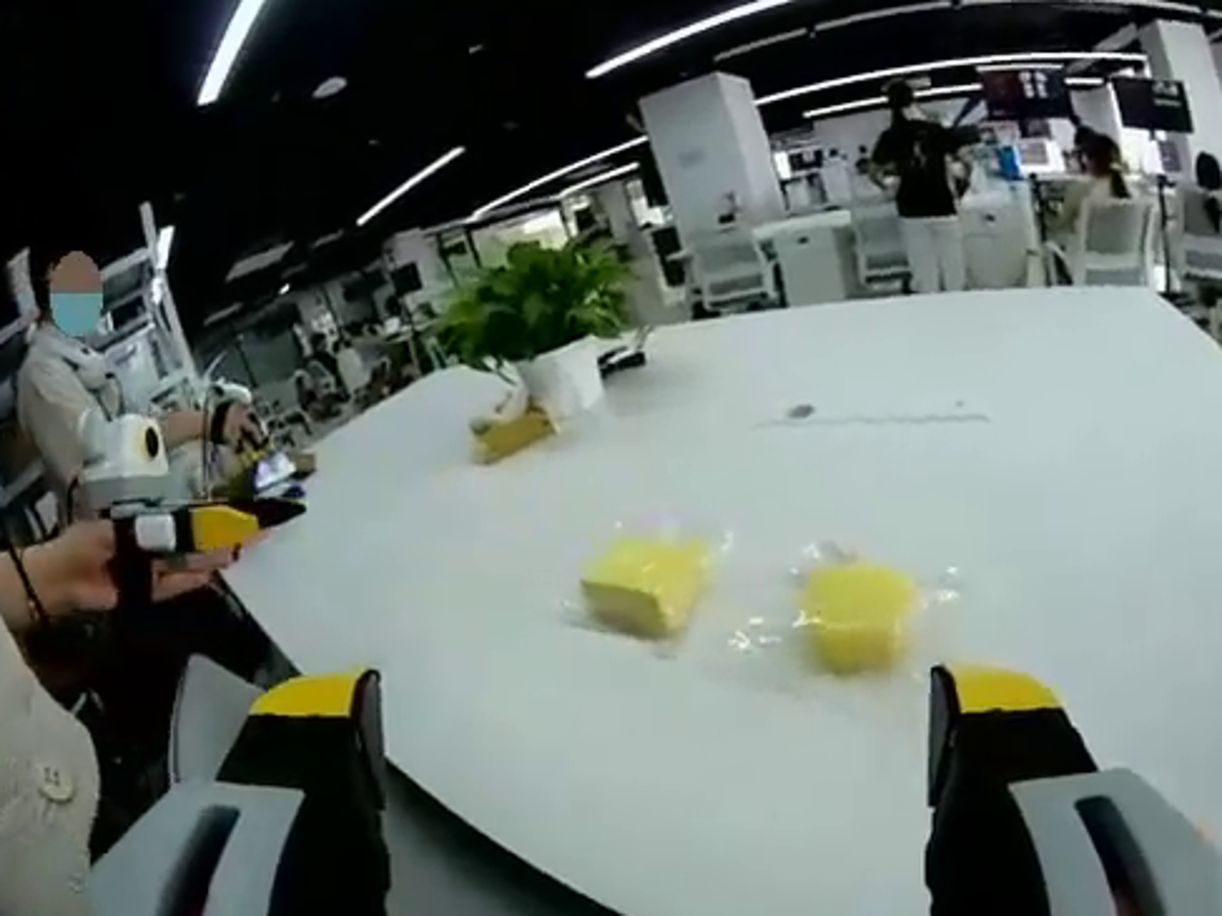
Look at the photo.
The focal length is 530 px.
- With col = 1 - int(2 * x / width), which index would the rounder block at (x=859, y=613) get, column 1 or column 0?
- column 0
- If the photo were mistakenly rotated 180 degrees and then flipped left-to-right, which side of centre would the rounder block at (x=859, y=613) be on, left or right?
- right
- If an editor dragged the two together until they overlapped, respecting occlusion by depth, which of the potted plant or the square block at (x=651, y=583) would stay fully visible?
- the square block
